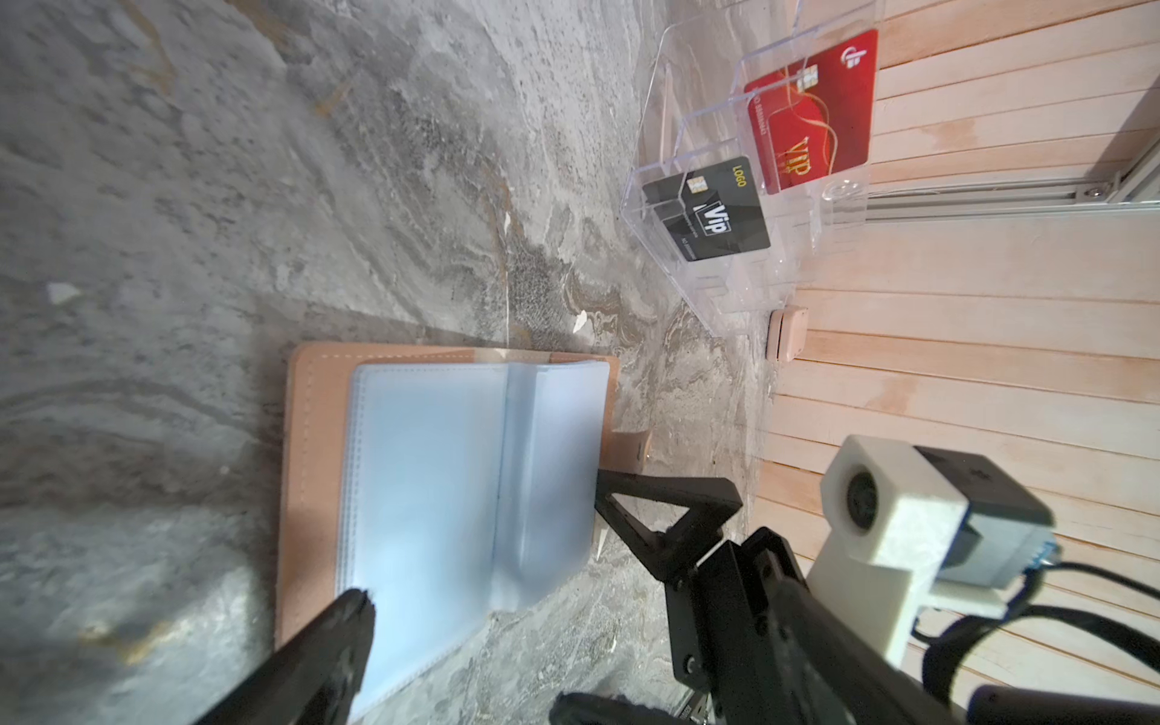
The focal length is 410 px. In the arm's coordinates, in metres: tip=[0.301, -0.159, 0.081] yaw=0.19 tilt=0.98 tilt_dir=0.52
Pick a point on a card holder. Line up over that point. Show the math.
Card holder: pixel (438, 477)
Where the gripper would land: (427, 524)
Error right in the image ~ 0.005 m
Error up in the image ~ 0.012 m
Image right, in the arm's axes = (cos(yaw), sin(yaw)) = (cos(0.19), sin(0.19)) = (0.982, 0.189)
Image up, in the arm's axes = (-sin(yaw), cos(yaw)) = (-0.189, 0.982)
Move = error right * image right + error up * image up = 0.005 * (0.982, 0.189) + 0.012 * (-0.189, 0.982) = (0.003, 0.013) m
New position = tip + move = (0.301, -0.159) + (0.003, 0.013) = (0.304, -0.146) m
Distance to move = sqrt(0.003**2 + 0.013**2) = 0.013 m
Lined up before the move (within 0.02 m)? 0.013 < 0.02, so yes
